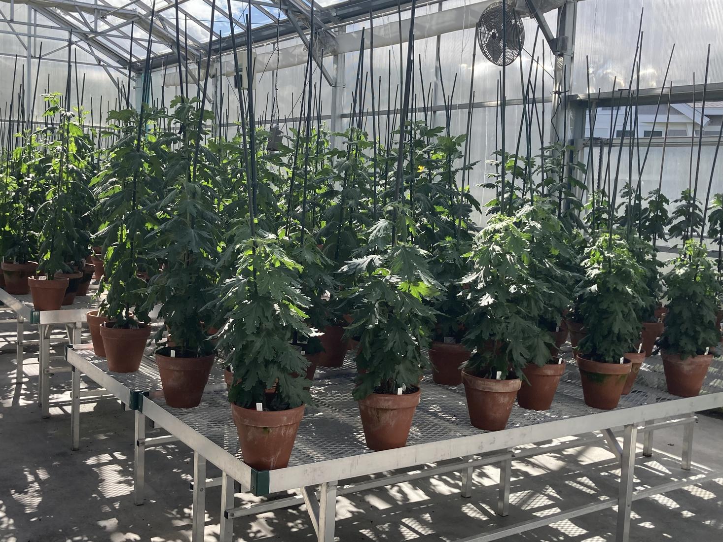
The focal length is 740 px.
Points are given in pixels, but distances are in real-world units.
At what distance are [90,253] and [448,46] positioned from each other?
201 inches

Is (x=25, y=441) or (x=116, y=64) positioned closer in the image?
(x=25, y=441)

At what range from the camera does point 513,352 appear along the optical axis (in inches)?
118

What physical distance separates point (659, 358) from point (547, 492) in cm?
114

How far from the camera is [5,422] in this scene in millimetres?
4914

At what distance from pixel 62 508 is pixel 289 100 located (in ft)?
28.6

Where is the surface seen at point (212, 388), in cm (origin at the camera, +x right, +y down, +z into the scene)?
(-70, 55, 346)

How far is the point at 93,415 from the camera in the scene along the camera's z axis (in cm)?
527

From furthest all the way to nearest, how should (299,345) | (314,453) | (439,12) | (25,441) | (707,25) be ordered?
(439,12)
(707,25)
(25,441)
(299,345)
(314,453)

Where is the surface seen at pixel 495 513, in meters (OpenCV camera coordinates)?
(0.72, 1.30, 4.02)

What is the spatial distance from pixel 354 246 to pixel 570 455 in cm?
242

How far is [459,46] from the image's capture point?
324 inches

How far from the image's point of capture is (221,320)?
8.92ft

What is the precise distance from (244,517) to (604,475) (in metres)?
2.30

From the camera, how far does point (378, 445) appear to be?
9.01 feet

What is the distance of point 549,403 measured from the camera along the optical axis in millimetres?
3304

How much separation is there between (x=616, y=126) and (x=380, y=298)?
5006mm

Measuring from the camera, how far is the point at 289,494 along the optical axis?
403cm

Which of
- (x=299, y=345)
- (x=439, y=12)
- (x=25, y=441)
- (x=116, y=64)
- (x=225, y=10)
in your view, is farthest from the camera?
(x=116, y=64)

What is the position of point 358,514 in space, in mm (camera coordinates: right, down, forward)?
(-16, 1283, 3927)

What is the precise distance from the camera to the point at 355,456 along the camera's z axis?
2611 mm

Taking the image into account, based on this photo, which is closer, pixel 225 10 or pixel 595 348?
pixel 595 348

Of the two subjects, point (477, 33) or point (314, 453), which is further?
point (477, 33)
